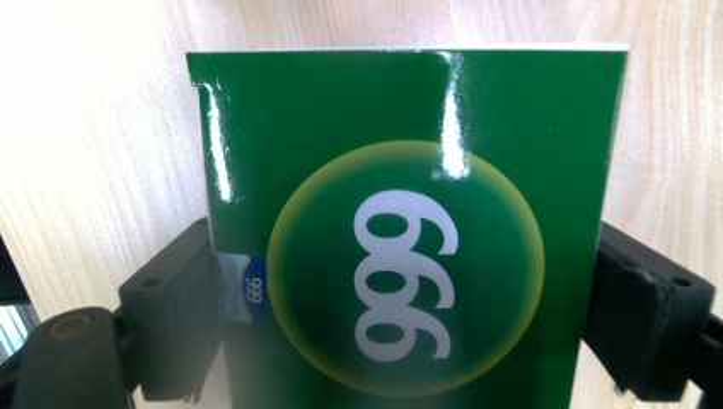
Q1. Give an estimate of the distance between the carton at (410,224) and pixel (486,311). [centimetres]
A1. 2.3 cm

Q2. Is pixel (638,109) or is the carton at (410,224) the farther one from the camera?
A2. pixel (638,109)

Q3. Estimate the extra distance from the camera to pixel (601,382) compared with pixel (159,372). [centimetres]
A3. 9.9 cm

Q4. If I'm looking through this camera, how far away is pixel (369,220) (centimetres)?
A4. 6.8 cm

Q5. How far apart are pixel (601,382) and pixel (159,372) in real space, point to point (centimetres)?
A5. 18.3 cm

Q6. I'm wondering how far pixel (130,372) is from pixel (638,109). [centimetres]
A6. 17.4 cm

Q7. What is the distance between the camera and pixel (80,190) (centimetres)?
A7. 15.3 cm

